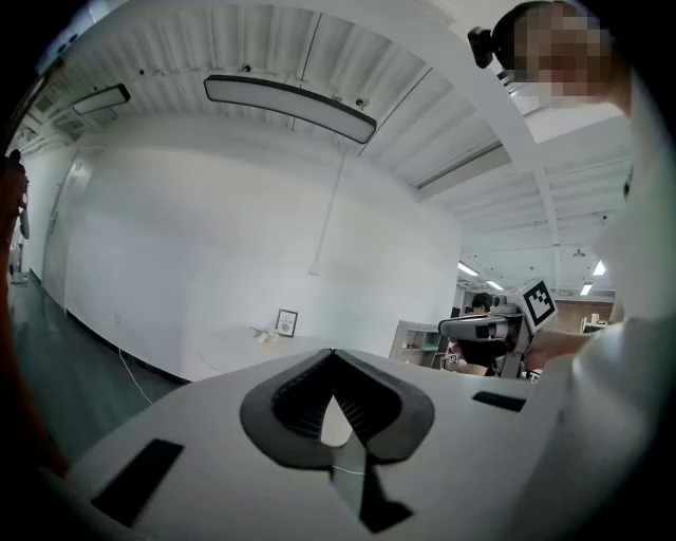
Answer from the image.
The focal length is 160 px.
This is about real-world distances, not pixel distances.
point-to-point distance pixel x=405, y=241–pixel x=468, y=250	250 centimetres
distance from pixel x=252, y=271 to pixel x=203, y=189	85 centimetres
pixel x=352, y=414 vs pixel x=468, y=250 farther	pixel x=468, y=250
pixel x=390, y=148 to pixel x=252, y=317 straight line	199 centimetres
